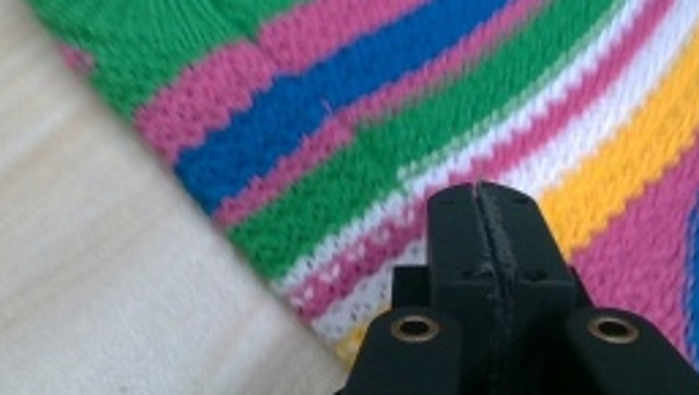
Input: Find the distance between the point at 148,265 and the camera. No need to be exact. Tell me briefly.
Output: Depth: 12 cm.
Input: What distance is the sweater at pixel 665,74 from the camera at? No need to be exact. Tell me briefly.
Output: It's roughly 13 cm from the lens.
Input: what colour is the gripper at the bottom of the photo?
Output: black
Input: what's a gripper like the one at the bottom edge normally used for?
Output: it's used for grabbing, holding and moving objects.
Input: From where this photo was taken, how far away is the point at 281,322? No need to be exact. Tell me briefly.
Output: That's 11 cm.
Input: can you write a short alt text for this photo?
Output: a robot gripper hovers over a colourful striped knitted fabric lying on a pale surface.
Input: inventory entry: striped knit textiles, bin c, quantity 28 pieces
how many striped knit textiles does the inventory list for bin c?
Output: the inventory lists 28 pieces in bin c.
